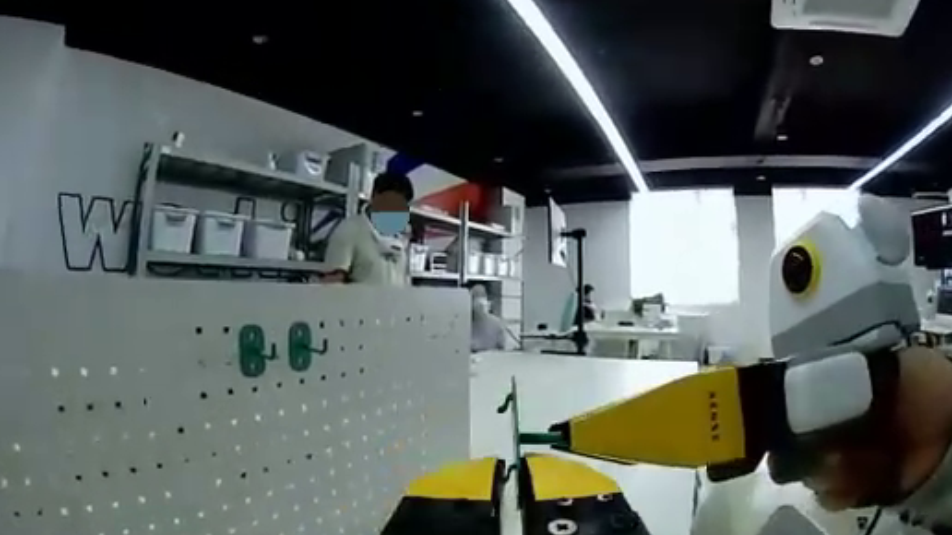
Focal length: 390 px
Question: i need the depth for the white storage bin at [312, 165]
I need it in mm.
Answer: Estimated at 2536 mm.

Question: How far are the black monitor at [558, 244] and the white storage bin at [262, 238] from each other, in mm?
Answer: Roughly 1828 mm.

